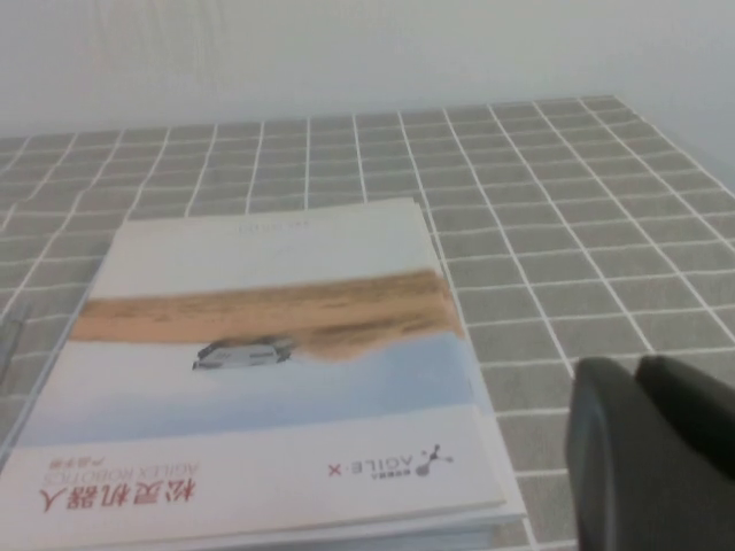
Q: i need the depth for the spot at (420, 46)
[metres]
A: 0.719
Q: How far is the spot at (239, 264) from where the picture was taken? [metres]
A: 0.453
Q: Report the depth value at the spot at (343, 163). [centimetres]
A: 63.9
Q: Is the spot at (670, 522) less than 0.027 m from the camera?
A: Nope.
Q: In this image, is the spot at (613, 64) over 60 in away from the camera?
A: Nope.
